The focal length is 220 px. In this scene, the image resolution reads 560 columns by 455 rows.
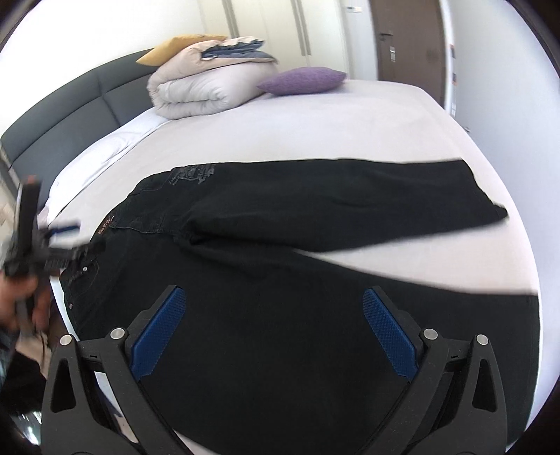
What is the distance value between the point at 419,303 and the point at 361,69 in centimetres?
367.6

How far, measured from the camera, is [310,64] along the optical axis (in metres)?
2.23

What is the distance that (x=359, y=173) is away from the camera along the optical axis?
317 millimetres

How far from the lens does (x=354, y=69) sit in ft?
8.17

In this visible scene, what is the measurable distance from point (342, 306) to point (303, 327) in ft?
0.14

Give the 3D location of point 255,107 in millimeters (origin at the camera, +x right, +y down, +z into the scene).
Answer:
(-100, -564, 864)

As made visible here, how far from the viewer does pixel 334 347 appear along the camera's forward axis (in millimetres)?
167

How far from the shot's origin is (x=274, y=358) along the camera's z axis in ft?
0.56

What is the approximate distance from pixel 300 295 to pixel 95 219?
622 mm

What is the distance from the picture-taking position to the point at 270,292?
8.56 inches

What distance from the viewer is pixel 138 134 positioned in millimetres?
1180

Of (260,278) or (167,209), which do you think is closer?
(260,278)

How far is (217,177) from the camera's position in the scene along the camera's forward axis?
0.40m

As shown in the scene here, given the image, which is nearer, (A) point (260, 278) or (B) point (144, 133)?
(A) point (260, 278)

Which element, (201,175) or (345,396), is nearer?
(345,396)

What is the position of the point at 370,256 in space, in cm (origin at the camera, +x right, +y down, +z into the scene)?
(10.1, 2.6, 22.1)

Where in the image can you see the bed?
(315, 122)

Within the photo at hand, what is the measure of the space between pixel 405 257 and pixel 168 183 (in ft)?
1.51
